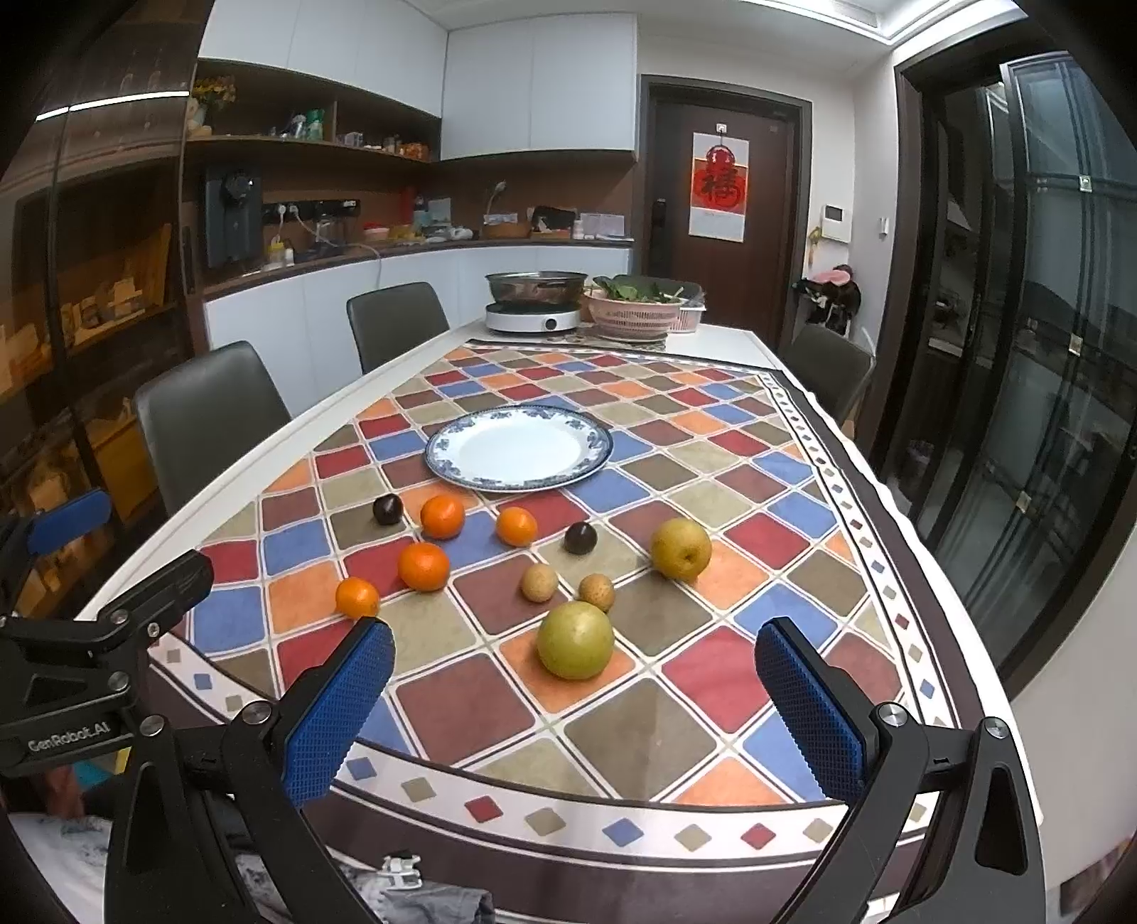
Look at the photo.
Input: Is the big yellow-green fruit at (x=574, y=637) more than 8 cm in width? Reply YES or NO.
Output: NO.
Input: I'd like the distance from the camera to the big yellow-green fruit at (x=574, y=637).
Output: Somewhere near 24.6 cm.
